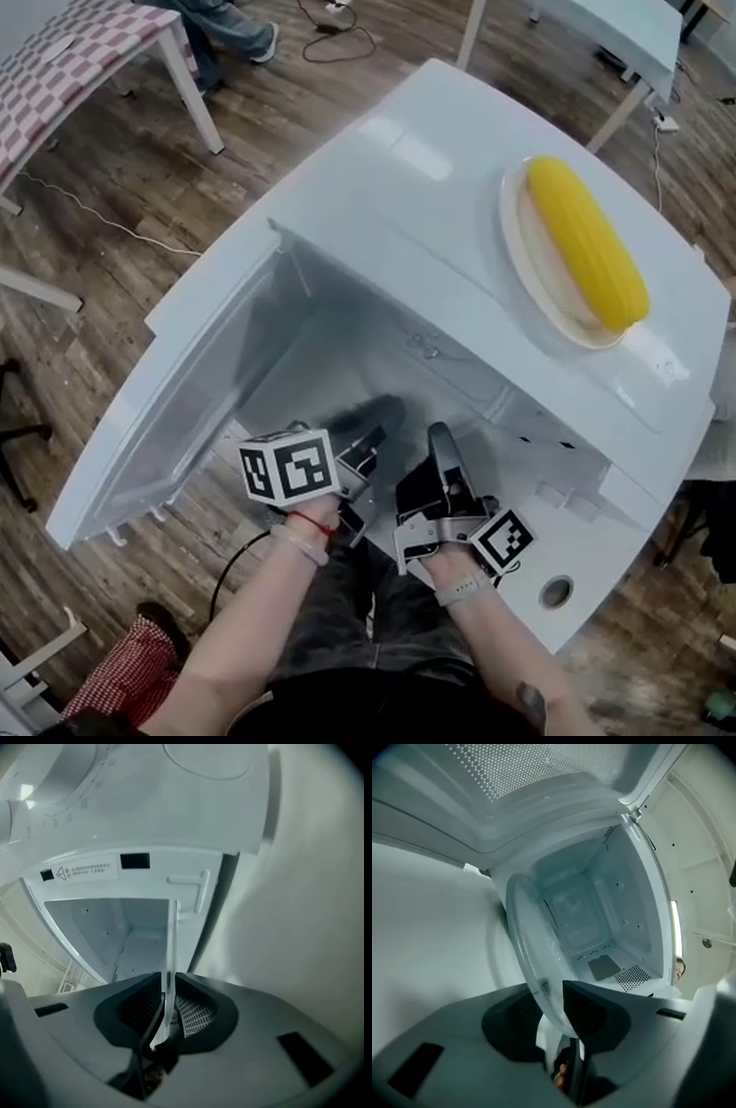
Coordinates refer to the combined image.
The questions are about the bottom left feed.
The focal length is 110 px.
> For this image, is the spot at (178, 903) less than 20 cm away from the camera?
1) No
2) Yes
2
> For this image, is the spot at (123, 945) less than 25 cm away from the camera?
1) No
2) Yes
1
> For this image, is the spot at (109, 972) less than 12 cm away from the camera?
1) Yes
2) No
2
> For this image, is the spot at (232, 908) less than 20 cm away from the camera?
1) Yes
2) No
1
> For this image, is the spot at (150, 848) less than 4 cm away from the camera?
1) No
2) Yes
1
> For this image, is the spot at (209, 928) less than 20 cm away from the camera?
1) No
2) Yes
2
